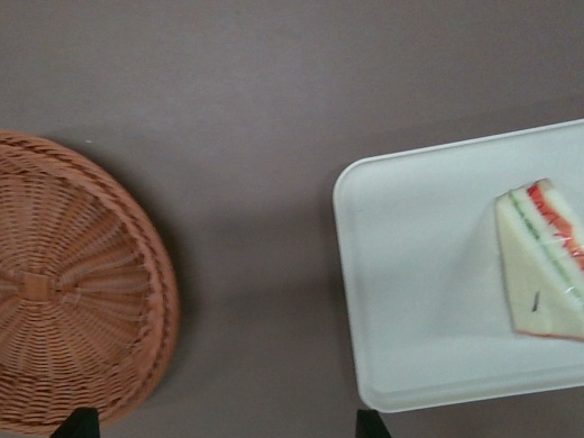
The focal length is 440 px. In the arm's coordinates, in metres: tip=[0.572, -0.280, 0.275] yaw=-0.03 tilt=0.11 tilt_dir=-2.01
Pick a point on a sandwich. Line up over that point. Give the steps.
Sandwich: at (558, 271)
Going straight down, the gripper lands at: (261, 255)
Gap right in the image ≈ 0.248 m
Gap up in the image ≈ 0.000 m
Image right, in the arm's axes = (cos(yaw), sin(yaw)) = (cos(-0.03), sin(-0.03)) = (1.000, -0.030)
Image up, in the arm's axes = (-sin(yaw), cos(yaw)) = (0.030, 1.000)
Move = gap right × image right + gap up × image up = 0.248 × (1.000, -0.030) + 0.000 × (0.030, 1.000) = (0.248, -0.007) m
Target = tip + move = (0.572, -0.280) + (0.248, -0.007) = (0.820, -0.287) m
Length of the move = √(0.248² + (-0.007)²) = 0.248 m
Already lined up (within 0.02 m)? 0.248 ≥ 0.02, so no
